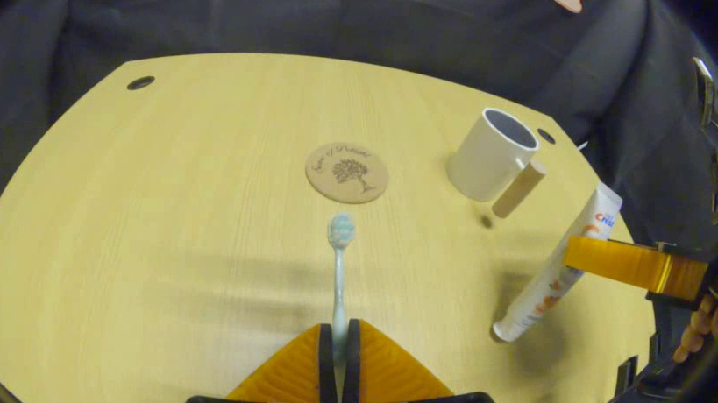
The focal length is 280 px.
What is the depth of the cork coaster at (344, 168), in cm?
34.9
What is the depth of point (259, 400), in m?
0.069
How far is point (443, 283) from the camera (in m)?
0.273
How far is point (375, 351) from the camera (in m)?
0.110
